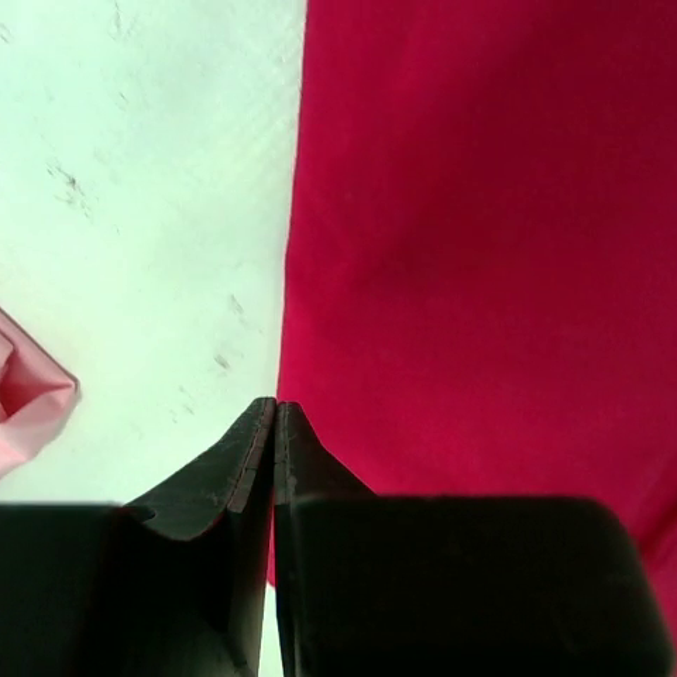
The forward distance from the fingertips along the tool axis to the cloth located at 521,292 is 1 inch.
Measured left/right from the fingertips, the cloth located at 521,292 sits 3 inches right.
